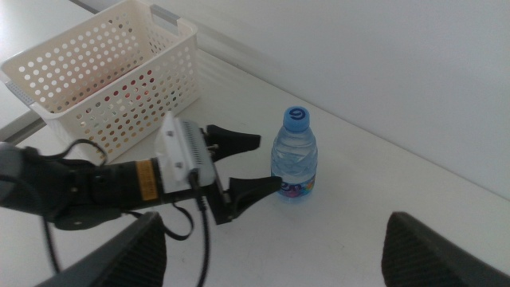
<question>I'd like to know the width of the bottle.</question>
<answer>6.0 centimetres</answer>
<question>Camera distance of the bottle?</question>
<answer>45.8 centimetres</answer>
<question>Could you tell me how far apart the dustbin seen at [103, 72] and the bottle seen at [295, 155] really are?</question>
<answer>43.0 centimetres</answer>
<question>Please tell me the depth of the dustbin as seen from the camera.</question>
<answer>68.1 centimetres</answer>
